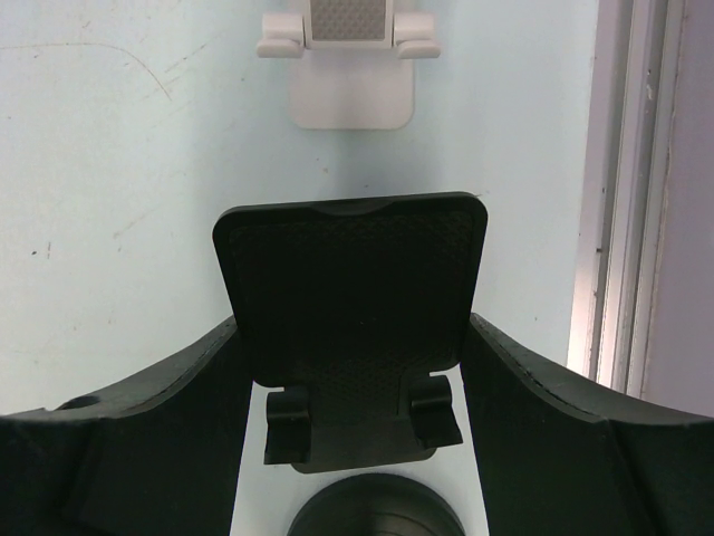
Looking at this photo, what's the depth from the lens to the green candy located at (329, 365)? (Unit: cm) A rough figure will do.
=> no green candy in this image
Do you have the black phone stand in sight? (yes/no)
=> yes
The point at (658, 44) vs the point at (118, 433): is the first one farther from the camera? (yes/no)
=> yes
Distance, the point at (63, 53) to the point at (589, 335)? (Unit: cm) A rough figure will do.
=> 34
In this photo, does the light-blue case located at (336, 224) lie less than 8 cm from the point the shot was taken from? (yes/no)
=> light-blue case not found
